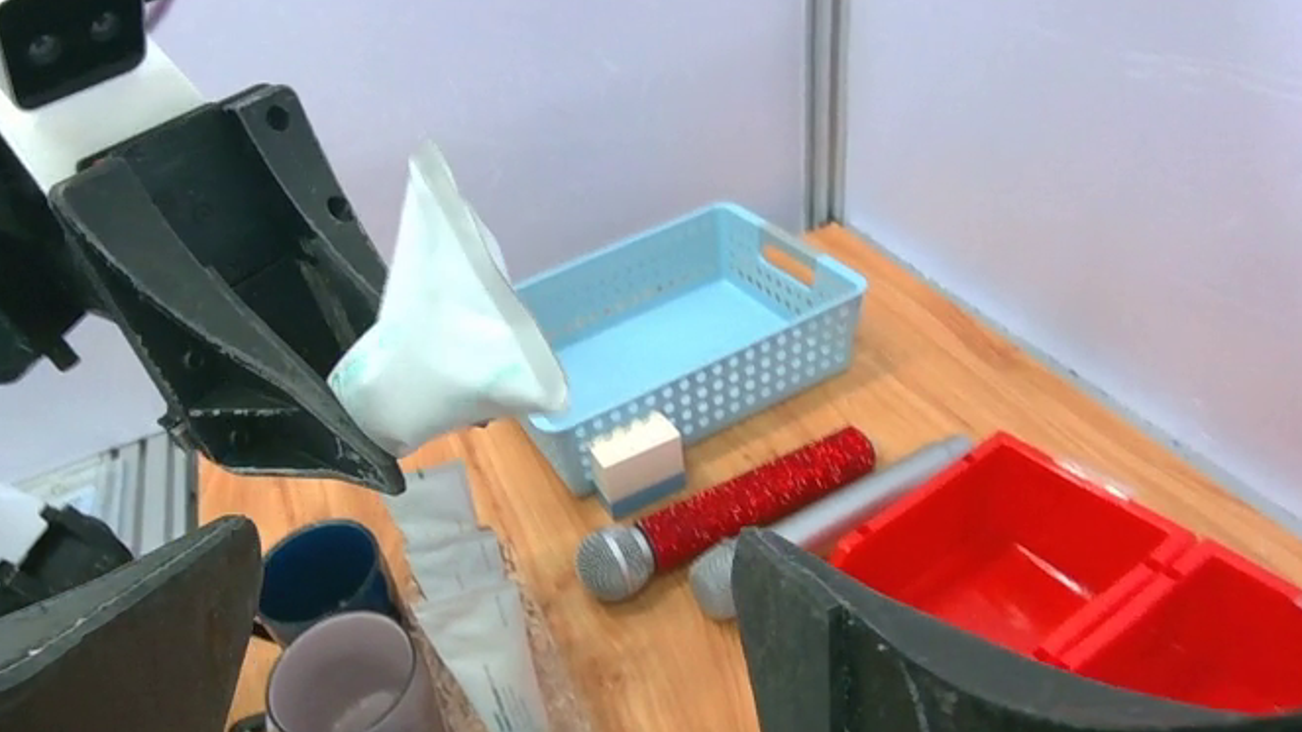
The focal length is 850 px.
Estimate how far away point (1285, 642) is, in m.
0.421
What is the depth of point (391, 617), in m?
0.552
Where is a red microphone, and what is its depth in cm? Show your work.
Pixel: (684, 528)
Opposite edges: (582, 579), (865, 438)
Span in pixels = √((865 − 582)² + (579 − 438)²) = 316 px
True span ≈ 23.0 cm
Depth = focal length × true span / span in pixels = 850 × 23.0 / 316 = 61.9 cm
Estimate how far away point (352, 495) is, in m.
0.734
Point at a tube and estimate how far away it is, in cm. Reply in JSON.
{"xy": [470, 623], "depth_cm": 40.5}
